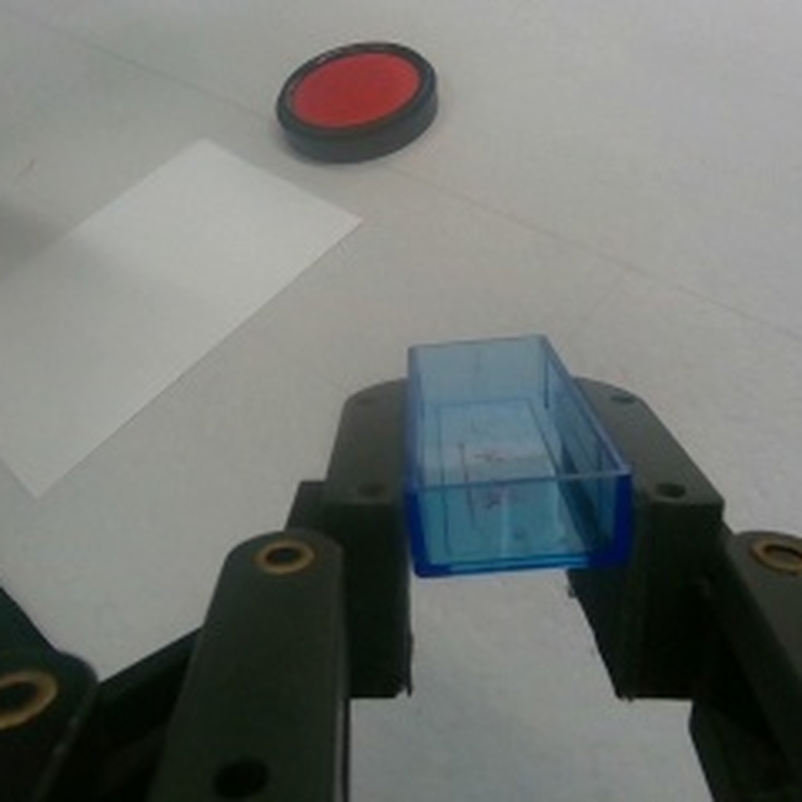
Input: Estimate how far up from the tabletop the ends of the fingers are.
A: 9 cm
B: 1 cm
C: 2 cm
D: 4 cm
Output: A
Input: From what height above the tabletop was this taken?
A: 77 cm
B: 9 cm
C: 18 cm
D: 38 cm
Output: C
